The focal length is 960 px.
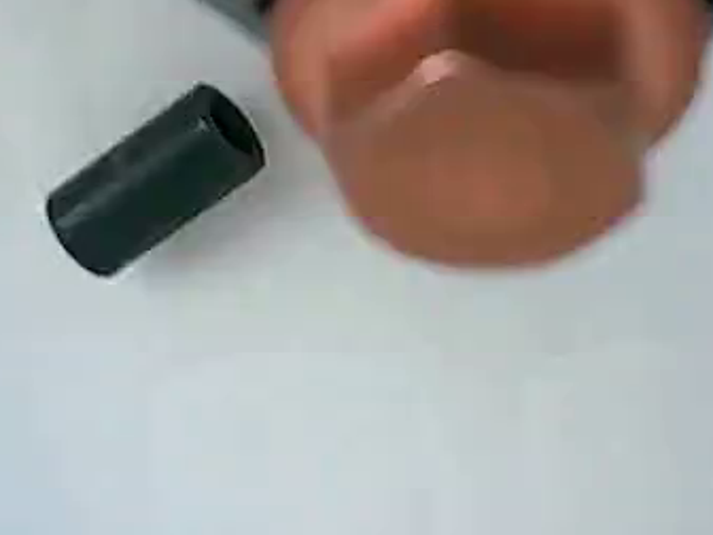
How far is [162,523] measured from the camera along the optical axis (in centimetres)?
30.0

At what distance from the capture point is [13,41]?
0.30 metres

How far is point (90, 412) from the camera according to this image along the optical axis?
0.981ft

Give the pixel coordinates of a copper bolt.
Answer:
[491,96]

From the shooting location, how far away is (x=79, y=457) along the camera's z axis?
29.8cm
